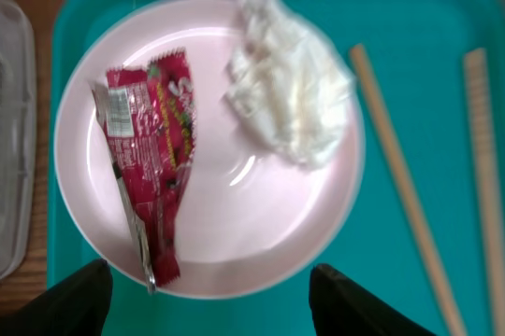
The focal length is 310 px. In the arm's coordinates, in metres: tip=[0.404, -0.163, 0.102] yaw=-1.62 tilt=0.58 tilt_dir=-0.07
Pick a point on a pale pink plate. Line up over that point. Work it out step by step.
Pale pink plate: at (264, 211)
Spot straight below the gripper: (208, 240)
Gap right in the image ≈ 0.035 m
Gap up in the image ≈ 0.019 m
Image right, in the arm's axes = (cos(yaw), sin(yaw)) = (cos(-1.62), sin(-1.62)) = (-0.049, -0.999)
Image up, in the arm's axes = (-sin(yaw), cos(yaw)) = (0.999, -0.049)
Move = gap right · image right + gap up · image up = 0.035 · (-0.049, -0.999) + 0.019 · (0.999, -0.049) = (0.017, -0.036) m
Goal = tip + move = (0.404, -0.163) + (0.017, -0.036) = (0.421, -0.199) m
Length of the move = √(0.017² + (-0.036)²) = 0.040 m
Lined up to begin with (within 0.02 m)? 0.040 ≥ 0.02, so no
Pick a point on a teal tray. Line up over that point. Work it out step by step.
Teal tray: at (418, 34)
Spot straight below the gripper: (208, 240)
Gap right in the image ≈ 0.145 m
Gap up in the image ≈ 0.142 m
Image right, in the arm's axes = (cos(yaw), sin(yaw)) = (cos(-1.62), sin(-1.62)) = (-0.049, -0.999)
Image up, in the arm's axes = (-sin(yaw), cos(yaw)) = (0.999, -0.049)
Move = gap right · image right + gap up · image up = 0.145 · (-0.049, -0.999) + 0.142 · (0.999, -0.049) = (0.135, -0.152) m
Goal = tip + move = (0.404, -0.163) + (0.135, -0.152) = (0.539, -0.315) m
Length of the move = √(0.135² + (-0.152)²) = 0.203 m
Lined up to begin with (within 0.02 m)? 0.203 ≥ 0.02, so no
